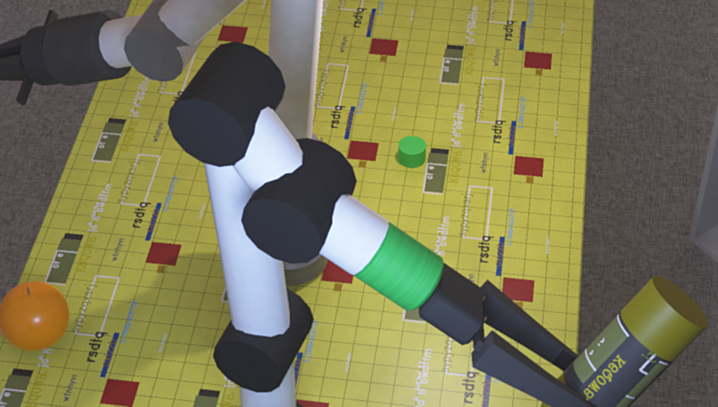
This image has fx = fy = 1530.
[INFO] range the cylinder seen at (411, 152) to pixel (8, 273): 1.2 metres.
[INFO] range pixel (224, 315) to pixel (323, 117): 0.3 metres.
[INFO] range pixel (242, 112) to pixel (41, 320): 0.5 metres.
